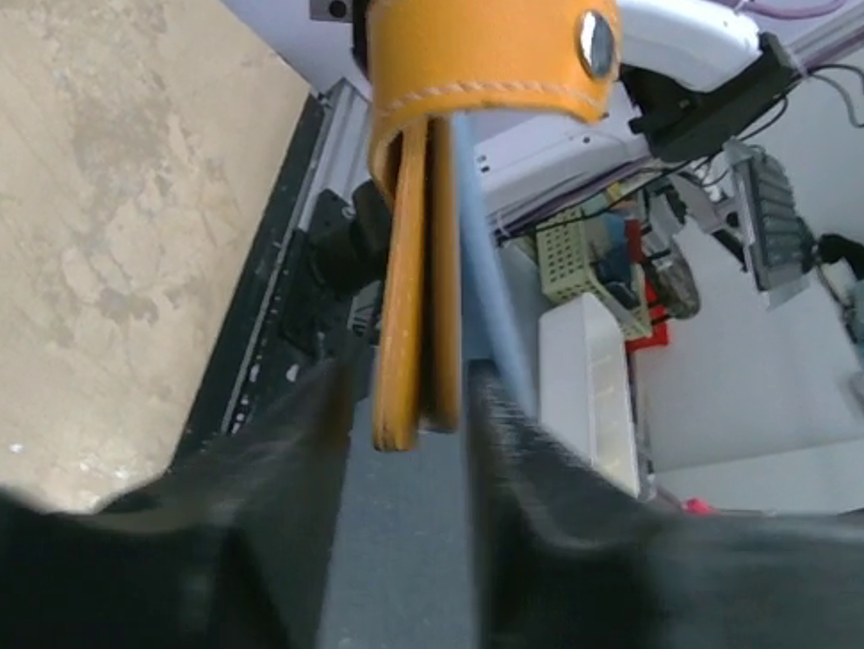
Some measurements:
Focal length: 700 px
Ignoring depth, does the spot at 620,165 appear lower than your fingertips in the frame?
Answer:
no
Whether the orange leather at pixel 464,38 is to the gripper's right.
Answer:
yes
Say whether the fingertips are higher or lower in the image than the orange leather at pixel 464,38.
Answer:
lower
